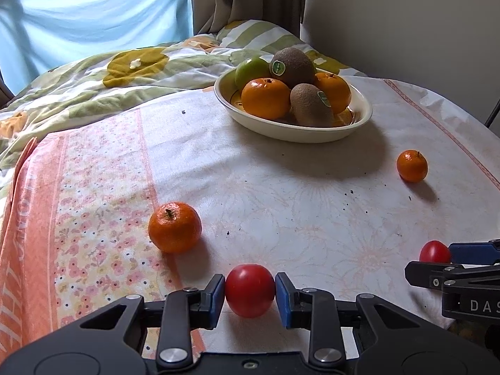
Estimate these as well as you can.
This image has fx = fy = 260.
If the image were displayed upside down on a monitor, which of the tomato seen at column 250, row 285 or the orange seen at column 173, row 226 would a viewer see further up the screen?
the tomato
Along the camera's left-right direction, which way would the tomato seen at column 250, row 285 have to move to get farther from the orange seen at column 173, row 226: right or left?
right
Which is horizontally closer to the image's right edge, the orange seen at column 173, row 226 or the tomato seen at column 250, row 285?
the tomato
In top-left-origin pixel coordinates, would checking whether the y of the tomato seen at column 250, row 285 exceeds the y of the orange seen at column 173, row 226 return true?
yes
